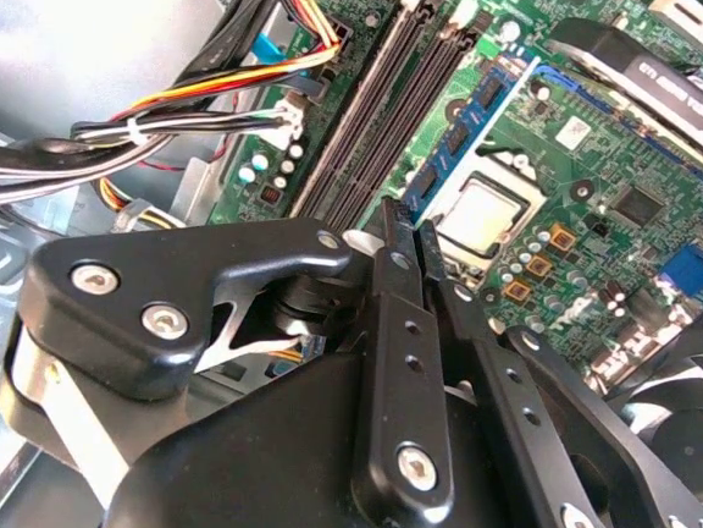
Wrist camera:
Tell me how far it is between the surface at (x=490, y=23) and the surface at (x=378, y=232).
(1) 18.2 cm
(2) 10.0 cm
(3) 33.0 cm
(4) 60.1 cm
2
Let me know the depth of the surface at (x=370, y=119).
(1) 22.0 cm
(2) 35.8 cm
1
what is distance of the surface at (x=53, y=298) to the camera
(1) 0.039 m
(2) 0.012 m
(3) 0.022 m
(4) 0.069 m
4
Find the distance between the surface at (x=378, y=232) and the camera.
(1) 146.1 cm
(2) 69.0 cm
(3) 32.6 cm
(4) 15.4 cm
4
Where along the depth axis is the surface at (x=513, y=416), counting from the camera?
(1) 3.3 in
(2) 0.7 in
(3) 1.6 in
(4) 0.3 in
1
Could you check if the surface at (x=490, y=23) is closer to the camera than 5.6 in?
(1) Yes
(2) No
2
